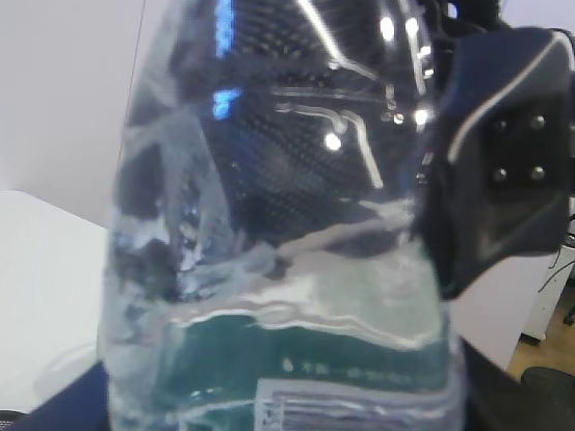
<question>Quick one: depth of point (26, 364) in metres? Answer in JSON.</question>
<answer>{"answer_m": 0.595}</answer>
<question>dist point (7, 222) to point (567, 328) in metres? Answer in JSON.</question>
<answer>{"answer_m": 3.069}</answer>
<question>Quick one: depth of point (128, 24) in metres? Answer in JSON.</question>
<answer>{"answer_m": 1.193}</answer>
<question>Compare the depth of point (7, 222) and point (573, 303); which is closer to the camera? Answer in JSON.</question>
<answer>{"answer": "point (7, 222)"}</answer>
